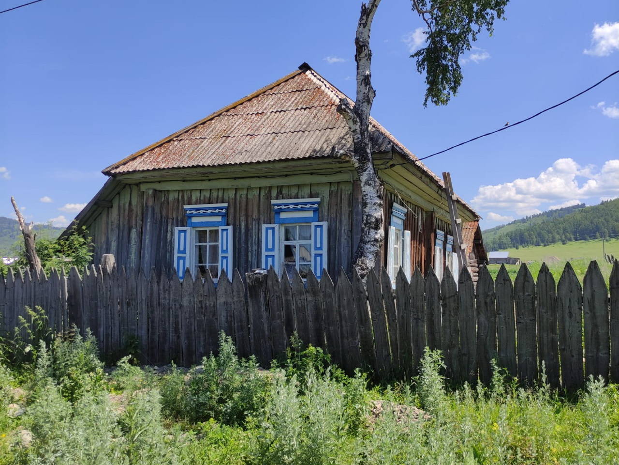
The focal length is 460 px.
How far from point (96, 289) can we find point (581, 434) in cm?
636

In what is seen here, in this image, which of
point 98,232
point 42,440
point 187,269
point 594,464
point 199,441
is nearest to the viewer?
point 594,464

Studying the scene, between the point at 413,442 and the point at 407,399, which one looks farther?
the point at 407,399

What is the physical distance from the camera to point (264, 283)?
5805mm

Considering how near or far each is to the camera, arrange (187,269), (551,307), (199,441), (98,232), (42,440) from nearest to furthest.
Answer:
1. (42,440)
2. (199,441)
3. (551,307)
4. (187,269)
5. (98,232)

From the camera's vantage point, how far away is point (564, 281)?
4.53m

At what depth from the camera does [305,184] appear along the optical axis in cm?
847

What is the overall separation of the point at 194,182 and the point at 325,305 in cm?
487

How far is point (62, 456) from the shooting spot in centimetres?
279

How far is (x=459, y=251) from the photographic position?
8.23m

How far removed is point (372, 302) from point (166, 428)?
98.6 inches

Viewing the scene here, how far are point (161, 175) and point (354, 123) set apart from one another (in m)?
4.27

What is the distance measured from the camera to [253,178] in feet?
28.7

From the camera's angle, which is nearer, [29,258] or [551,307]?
[551,307]

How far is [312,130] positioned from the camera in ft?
28.0

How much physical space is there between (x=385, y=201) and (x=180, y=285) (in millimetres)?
4076

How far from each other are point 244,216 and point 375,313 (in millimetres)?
4300

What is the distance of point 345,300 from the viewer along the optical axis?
5355 millimetres

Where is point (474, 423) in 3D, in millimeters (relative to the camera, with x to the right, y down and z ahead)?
(1318, 1523, 3633)

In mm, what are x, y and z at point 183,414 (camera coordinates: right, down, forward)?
(-1182, 1697, 4254)

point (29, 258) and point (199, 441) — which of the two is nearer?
point (199, 441)

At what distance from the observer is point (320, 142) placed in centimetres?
800

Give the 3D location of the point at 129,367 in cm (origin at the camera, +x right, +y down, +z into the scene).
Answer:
(-189, 142, 479)
